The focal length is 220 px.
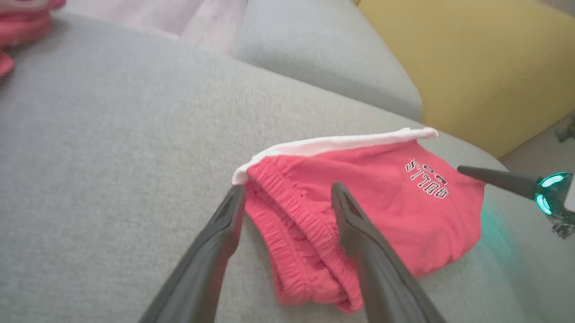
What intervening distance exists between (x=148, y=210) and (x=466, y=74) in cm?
82.4

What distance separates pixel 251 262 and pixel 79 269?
10.0 centimetres

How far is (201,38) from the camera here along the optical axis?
105.8cm

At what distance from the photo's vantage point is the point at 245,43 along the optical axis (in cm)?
53.8

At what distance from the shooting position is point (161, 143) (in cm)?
18.2

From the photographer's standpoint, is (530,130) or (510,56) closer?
(510,56)

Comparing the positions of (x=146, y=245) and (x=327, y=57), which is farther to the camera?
(x=327, y=57)

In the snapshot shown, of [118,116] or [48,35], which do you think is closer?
[118,116]

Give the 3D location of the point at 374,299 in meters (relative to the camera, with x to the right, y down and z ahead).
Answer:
(0.025, 0.037, 0.062)

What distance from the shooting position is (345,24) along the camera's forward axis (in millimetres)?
758

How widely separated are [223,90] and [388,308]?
0.852ft

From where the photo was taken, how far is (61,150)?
0.492 feet

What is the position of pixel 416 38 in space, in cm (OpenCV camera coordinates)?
(48.9, -50.5, 81.3)

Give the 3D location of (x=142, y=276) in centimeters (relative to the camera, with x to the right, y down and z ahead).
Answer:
(-8.7, 6.3, 12.8)

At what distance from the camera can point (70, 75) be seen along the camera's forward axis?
0.634 ft

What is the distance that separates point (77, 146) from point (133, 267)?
0.336 feet

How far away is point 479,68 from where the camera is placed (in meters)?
0.580

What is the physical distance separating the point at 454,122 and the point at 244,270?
747mm

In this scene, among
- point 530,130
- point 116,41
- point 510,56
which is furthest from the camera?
point 530,130

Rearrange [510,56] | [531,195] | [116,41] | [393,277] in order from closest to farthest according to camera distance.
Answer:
[393,277] → [531,195] → [116,41] → [510,56]

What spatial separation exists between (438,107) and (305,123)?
0.616 meters

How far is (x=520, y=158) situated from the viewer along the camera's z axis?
691 mm

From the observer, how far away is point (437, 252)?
0.618 ft
